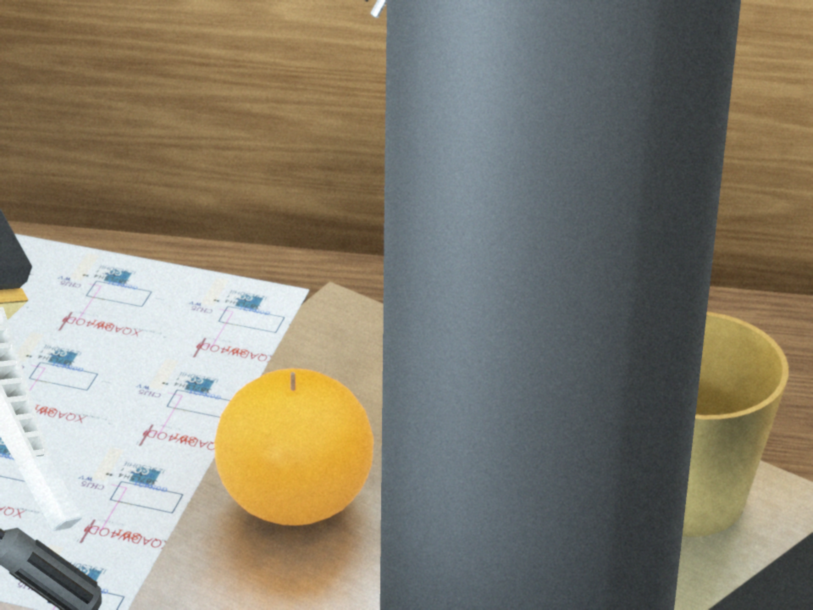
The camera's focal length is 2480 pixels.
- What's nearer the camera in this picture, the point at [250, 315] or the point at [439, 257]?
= point at [439, 257]
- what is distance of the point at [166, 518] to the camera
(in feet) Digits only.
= 4.2
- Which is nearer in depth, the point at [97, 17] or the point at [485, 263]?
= point at [485, 263]
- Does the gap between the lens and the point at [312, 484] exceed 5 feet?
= No.
